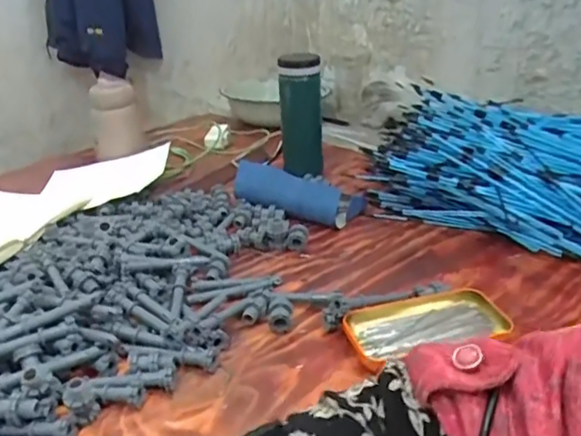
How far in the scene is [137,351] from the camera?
55.7 centimetres

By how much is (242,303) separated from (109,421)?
0.170 metres

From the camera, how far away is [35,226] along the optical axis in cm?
78.5

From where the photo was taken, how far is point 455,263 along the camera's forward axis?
71.2cm

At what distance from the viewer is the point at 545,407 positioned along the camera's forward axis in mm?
228

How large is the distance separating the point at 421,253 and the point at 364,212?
141 millimetres

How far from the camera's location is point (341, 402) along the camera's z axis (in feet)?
0.848

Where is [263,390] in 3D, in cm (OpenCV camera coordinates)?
(-2.3, 14.6, 51.1)

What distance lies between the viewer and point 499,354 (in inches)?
9.71

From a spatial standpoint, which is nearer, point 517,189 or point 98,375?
point 98,375

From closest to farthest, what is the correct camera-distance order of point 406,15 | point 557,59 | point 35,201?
point 35,201, point 557,59, point 406,15

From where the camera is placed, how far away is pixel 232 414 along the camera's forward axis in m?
0.490

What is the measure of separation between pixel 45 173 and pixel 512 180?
82.9 centimetres

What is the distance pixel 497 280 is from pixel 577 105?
1.892ft

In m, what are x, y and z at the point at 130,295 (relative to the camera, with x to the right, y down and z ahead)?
(-0.163, 0.080, 0.618)

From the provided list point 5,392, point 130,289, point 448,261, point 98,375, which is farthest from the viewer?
point 448,261

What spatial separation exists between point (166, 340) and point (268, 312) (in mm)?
104

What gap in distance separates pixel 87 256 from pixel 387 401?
499 mm

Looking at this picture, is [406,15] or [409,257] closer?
[409,257]

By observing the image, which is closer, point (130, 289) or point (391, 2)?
point (130, 289)

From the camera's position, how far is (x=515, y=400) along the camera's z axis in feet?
0.778

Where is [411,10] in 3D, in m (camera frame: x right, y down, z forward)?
(0.265, -0.455, 1.323)

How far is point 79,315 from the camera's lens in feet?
1.869
